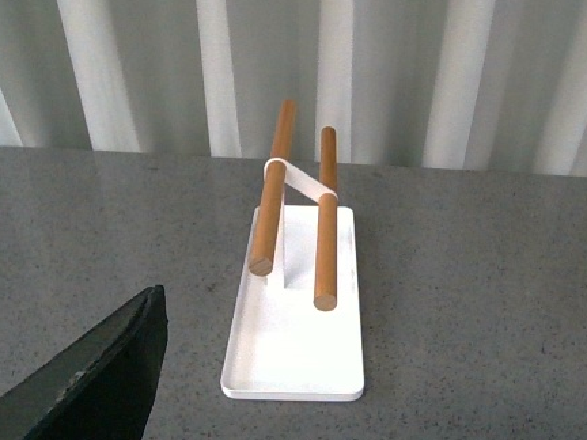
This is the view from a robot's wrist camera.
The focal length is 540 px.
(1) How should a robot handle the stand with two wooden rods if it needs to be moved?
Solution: Grip it gently and keep it level and upright so that it doesn't tip over.
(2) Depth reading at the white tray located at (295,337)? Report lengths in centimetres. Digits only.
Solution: 45.1
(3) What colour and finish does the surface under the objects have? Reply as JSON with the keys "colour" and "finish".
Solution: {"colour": "dark grey", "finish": "speckled"}
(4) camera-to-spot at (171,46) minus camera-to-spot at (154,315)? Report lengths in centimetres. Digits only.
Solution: 57.4
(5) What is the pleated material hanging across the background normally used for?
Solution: It looks like a curtain, which is normally used to cover a window or screen off an area.
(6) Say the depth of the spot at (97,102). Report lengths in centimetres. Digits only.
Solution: 69.7
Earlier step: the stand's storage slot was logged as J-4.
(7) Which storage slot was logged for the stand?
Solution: Slot J-4
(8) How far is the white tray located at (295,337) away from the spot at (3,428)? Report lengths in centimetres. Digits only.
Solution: 39.1
